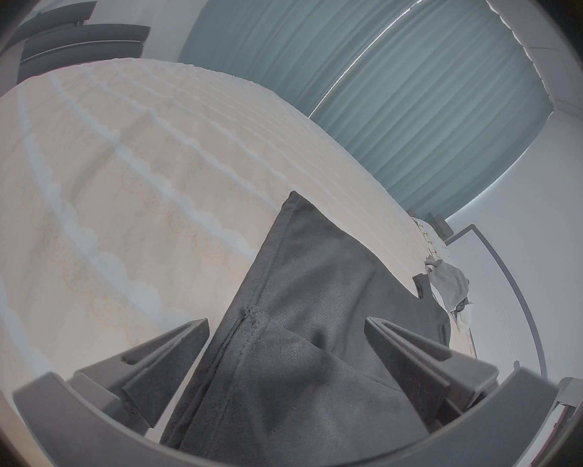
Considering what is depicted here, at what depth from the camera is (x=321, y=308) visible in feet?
0.48

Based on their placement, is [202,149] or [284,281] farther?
[202,149]

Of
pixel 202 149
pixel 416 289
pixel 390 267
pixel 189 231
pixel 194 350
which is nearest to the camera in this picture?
pixel 194 350

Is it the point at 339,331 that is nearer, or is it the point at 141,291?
the point at 141,291

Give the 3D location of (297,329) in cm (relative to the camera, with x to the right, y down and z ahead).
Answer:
(0.5, 7.4, 11.9)

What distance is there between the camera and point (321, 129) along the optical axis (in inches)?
40.41

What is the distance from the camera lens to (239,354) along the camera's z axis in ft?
0.29

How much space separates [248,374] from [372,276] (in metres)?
0.21

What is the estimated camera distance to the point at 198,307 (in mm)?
93

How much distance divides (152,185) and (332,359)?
0.21 meters

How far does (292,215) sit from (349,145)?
59.12 inches

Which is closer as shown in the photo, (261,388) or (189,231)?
(261,388)

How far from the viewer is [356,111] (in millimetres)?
1205

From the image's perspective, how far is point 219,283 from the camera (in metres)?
0.11

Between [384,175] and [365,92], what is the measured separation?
0.76 meters

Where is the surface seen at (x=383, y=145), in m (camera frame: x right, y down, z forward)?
(0.813, -0.781, 1.302)

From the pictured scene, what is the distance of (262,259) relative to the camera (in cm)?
14.4

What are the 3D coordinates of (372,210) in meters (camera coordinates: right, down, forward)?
(0.246, -0.071, 0.488)

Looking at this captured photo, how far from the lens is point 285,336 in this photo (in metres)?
0.11

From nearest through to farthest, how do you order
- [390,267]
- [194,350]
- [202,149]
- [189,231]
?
[194,350]
[189,231]
[202,149]
[390,267]

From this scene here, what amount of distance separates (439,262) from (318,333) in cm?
70.8

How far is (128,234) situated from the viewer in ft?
0.28

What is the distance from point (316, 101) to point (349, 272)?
61.89 inches
